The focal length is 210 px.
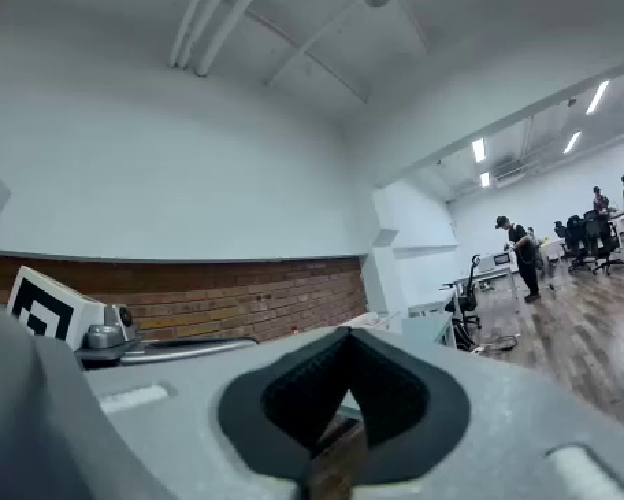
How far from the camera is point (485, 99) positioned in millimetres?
1119

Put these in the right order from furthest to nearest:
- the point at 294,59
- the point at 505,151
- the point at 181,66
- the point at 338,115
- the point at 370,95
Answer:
1. the point at 505,151
2. the point at 338,115
3. the point at 370,95
4. the point at 294,59
5. the point at 181,66

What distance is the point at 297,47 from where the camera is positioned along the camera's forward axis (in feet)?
4.114

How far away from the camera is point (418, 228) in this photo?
3219 mm

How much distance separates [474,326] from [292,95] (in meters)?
4.020

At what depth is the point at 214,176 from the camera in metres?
1.144

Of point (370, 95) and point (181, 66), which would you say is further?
point (370, 95)

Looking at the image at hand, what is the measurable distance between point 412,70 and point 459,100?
68.3cm

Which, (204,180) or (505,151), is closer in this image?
(204,180)

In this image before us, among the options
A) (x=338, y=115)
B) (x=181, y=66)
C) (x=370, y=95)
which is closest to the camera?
(x=181, y=66)

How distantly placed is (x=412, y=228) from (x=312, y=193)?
6.820ft

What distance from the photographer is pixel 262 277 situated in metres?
1.357

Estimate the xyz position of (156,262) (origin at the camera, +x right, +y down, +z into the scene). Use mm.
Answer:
(-736, 72, 898)

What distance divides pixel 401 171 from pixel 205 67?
6.338 feet

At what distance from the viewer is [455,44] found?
1165mm

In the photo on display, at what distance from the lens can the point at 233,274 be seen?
123.4 centimetres

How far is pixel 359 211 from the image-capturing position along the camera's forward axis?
2071 mm

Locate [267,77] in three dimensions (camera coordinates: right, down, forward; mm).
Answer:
(-477, -1586, 1570)

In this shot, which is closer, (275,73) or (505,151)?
(275,73)

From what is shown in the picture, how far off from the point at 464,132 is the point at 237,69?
2095 millimetres

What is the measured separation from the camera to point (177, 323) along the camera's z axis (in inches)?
37.99

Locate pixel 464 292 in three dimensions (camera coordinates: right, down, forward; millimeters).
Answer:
(2355, 731, 2717)

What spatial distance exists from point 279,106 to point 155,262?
166.0 centimetres
